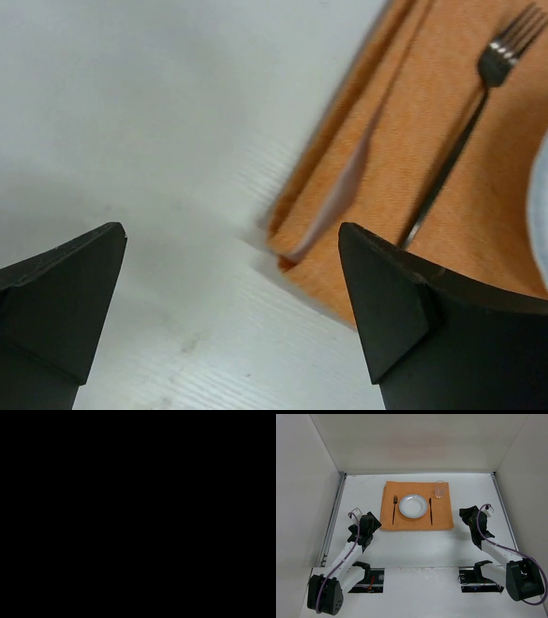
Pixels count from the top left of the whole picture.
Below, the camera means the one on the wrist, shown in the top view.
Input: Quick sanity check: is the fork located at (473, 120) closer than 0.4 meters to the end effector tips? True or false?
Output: True.
